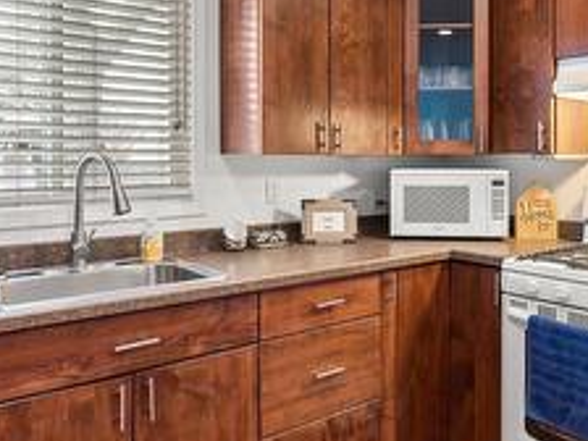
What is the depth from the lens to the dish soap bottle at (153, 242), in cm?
226.7
